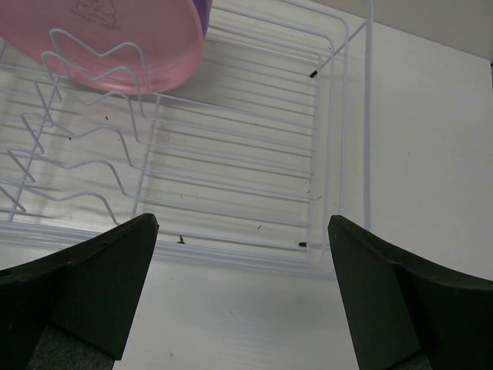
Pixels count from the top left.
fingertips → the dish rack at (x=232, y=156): 228 mm
